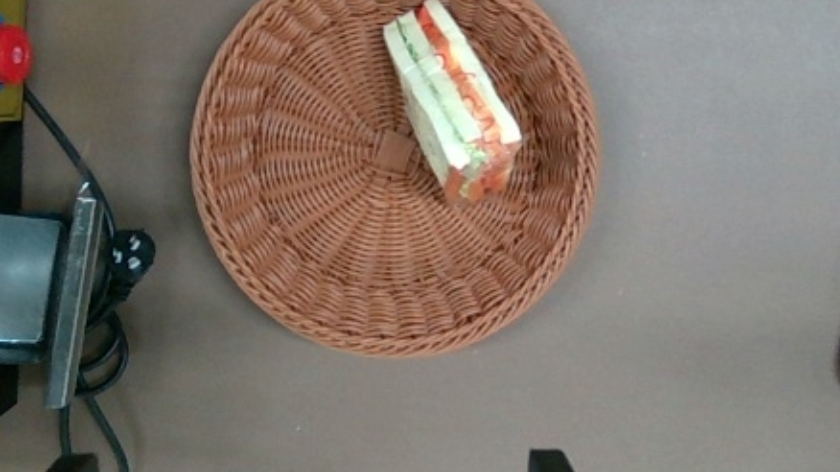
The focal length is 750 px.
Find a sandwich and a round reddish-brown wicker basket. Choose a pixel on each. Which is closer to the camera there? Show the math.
Sandwich: at (451, 98), depth ≈ 49.0 cm
Round reddish-brown wicker basket: at (296, 196), depth ≈ 56.9 cm
Compare the depths: 49.0 < 56.9
Answer: sandwich
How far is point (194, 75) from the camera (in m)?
0.578
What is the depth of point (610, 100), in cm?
58.6
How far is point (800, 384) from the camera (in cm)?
60.6
